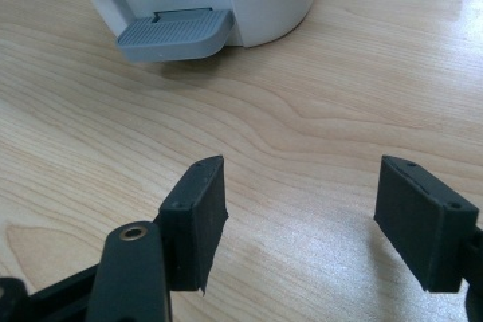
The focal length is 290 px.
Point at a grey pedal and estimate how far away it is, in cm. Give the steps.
Pixel: (183, 35)
Endpoints: (117, 39), (229, 32)
Apparent size = √((229 - 117)² + (39 - 32)²) = 112 px
True size ≈ 6.9 cm
Depth = focal length · true size / apparent size = 290 · 6.9 / 112 = 17.9 cm
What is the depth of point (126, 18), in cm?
19.0
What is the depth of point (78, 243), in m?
0.134
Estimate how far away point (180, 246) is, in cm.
6.9
